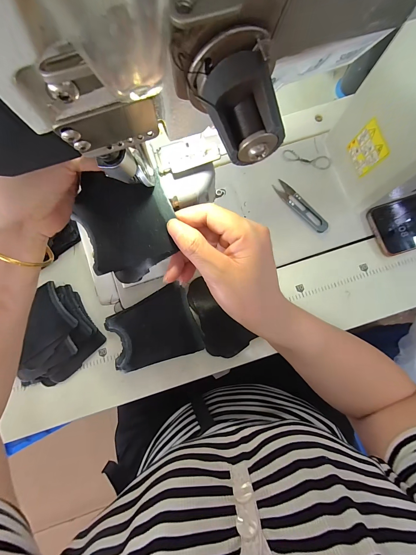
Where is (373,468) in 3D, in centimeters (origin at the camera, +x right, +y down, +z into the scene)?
(13.4, 15.5, 20.9)

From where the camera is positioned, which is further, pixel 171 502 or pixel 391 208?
pixel 391 208

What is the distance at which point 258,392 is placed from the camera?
16.72 inches

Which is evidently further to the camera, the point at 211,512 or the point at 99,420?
the point at 99,420

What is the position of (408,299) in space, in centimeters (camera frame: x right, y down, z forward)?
(28.0, 3.0, 36.0)

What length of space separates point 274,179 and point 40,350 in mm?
415

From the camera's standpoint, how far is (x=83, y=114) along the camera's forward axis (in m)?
0.10

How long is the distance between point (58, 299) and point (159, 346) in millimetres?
161

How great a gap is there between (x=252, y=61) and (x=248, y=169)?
346 millimetres

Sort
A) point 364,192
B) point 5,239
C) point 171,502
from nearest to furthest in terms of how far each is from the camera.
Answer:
point 5,239, point 171,502, point 364,192

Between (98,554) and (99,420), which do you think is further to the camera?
(99,420)

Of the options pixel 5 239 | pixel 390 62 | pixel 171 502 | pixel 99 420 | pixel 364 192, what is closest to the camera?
pixel 5 239

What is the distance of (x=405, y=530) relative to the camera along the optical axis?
161 mm

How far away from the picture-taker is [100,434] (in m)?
0.62

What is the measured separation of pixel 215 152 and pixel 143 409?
449 millimetres

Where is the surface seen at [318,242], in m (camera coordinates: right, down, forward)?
(0.164, -0.053, 0.384)

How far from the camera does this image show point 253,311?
20.5cm

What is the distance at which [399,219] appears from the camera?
377 mm

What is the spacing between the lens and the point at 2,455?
9.77 inches

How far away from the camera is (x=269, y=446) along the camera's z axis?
9.09 inches

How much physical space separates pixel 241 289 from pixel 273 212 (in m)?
0.23

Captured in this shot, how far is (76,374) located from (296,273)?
0.35m

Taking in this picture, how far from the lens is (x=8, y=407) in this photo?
1.122 feet
